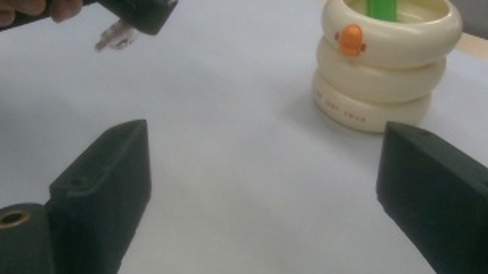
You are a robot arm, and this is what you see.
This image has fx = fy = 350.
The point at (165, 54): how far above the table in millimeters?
It's 0 mm up.
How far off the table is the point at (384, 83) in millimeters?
Its height is 56 mm.
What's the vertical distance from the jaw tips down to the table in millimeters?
I'd estimate 130 mm.
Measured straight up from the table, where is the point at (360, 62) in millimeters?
It's 68 mm up.
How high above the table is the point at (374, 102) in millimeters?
Its height is 36 mm.
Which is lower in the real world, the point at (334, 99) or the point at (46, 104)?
The point at (46, 104) is lower.
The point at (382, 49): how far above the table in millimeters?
Its height is 84 mm.
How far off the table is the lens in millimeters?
It's 209 mm up.
